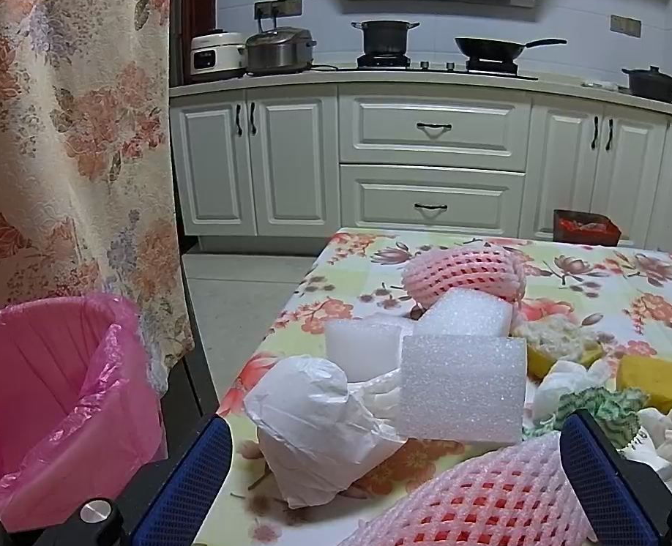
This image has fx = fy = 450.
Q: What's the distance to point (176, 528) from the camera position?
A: 8.1 cm
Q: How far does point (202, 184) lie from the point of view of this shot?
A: 192.7 cm
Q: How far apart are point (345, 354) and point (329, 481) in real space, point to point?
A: 9.2 cm
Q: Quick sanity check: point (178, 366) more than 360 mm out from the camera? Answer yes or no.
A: yes
